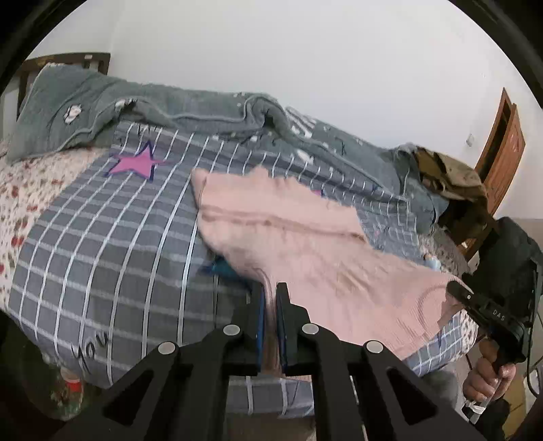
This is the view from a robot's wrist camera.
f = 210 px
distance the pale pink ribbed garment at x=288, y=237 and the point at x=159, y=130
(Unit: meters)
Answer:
0.419m
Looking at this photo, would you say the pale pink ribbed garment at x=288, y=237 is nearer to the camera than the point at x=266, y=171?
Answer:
yep
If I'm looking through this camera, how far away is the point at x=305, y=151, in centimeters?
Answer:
61.1cm
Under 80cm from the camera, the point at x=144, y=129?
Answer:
yep
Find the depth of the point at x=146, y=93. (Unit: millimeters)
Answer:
453mm
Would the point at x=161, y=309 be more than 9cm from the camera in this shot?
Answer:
yep
